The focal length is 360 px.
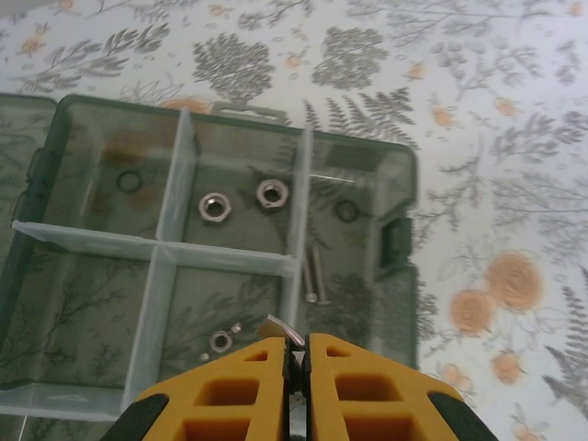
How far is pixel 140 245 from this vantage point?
17.1cm

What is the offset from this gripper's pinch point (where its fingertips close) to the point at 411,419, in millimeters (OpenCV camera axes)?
(17, -3, -36)

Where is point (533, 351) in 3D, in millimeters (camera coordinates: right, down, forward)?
(159, 85, 233)

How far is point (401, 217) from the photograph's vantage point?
0.659ft

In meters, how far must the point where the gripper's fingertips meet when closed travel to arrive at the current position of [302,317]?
0.128

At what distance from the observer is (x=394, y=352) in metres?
0.200

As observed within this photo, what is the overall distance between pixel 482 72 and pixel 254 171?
0.212 metres

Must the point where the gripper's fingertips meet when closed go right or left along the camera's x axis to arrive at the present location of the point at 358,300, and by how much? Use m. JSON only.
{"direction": "right", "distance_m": 0.041}

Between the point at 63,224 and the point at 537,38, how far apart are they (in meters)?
0.403

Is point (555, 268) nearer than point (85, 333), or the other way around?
point (85, 333)

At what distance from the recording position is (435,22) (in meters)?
0.306

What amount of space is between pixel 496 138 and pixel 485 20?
11.8 cm

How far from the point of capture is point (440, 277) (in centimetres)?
24.0

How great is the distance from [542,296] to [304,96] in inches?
8.58

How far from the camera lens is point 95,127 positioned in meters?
0.211

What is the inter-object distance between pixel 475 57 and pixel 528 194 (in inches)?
4.87

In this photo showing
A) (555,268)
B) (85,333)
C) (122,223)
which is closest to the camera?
(85,333)

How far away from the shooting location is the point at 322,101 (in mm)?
267

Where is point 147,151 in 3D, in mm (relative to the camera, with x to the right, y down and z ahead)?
(-92, -45, 233)

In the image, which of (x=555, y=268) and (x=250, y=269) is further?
(x=555, y=268)

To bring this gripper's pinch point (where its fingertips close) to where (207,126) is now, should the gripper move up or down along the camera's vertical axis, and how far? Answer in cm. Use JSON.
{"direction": "up", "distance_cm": 8.8}

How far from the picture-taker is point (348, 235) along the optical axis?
238 mm

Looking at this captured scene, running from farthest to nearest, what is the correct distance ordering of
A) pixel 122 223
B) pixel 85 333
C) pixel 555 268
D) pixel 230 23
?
pixel 230 23, pixel 555 268, pixel 122 223, pixel 85 333

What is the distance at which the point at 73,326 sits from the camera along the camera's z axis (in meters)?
0.201

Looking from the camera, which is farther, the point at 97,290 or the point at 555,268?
the point at 555,268

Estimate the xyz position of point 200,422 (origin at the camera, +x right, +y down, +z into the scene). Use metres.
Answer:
(-0.014, 0.032, 0.058)

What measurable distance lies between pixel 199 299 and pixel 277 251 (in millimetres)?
55
